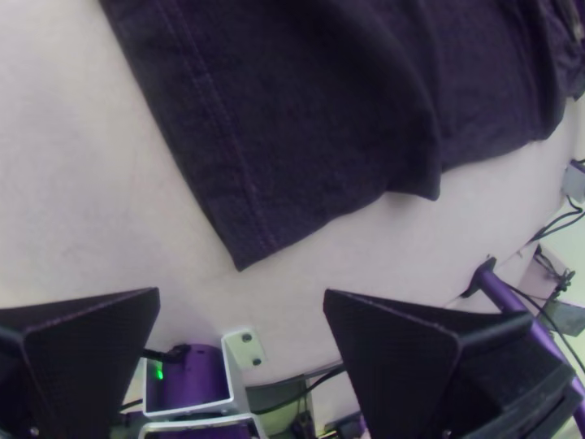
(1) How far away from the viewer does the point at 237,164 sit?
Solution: Maybe 5.4 inches.
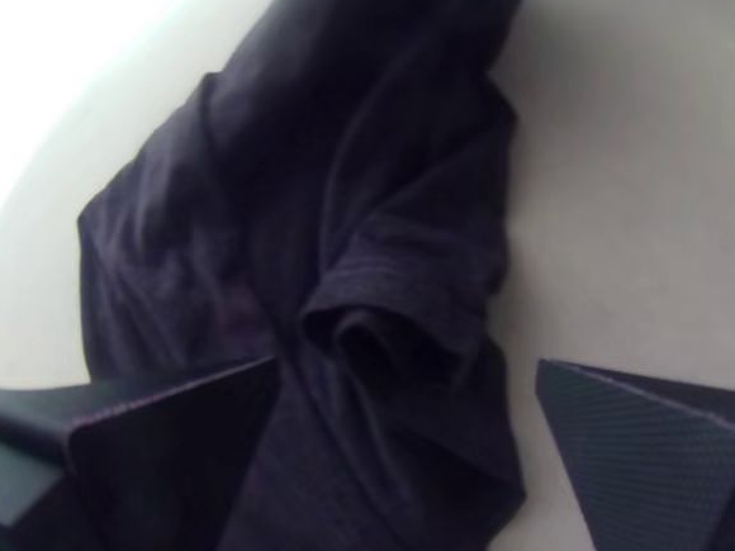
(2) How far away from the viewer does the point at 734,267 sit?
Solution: Maybe 7.7 inches.
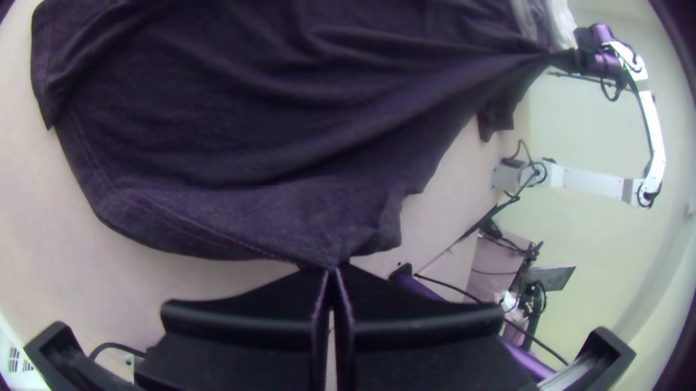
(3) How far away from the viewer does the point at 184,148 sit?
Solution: Maybe 6.7 inches.
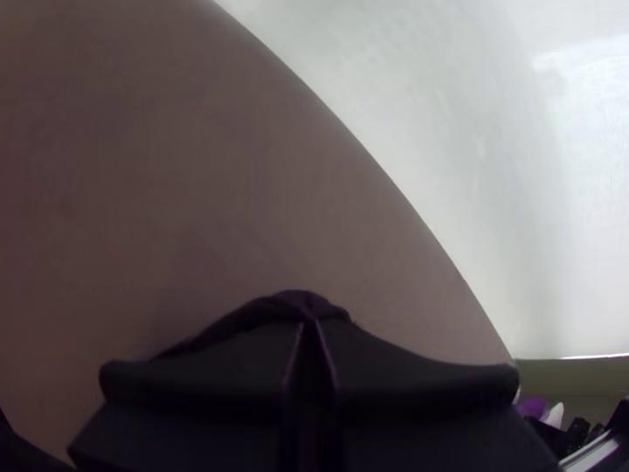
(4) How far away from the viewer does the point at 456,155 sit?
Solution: Maybe 15.3 inches.
